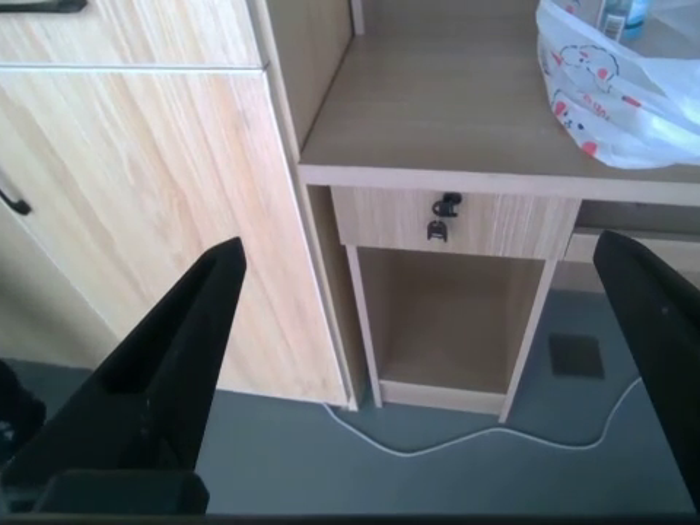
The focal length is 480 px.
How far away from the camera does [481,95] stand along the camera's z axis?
0.561m

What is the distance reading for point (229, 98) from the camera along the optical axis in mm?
466

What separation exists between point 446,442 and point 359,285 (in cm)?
44.0

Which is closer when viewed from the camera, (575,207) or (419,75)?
(575,207)

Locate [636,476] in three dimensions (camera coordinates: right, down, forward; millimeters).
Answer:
(522, 389, 839)

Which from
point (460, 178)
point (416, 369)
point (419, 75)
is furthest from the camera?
point (416, 369)

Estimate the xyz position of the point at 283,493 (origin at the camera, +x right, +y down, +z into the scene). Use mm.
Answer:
(-121, 429, 889)

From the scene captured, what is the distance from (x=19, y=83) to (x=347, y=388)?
649mm

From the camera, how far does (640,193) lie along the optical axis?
0.454 meters

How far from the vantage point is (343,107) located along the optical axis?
57.1 cm

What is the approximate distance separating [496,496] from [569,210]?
23.64 inches

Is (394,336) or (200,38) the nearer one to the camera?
(200,38)

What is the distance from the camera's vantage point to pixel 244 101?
0.465 m

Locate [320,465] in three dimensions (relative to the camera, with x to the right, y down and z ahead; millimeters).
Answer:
(-55, 390, 915)

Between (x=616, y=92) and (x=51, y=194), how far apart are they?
64.8 cm

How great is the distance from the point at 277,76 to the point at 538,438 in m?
0.810

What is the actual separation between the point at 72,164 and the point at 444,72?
0.457 metres

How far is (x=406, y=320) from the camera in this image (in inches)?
38.27

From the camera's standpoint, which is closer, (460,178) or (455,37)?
(460,178)

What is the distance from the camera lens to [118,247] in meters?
0.674

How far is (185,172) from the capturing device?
0.548m

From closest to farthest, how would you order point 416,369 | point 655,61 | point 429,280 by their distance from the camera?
point 655,61
point 416,369
point 429,280

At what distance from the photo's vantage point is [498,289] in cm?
98.9
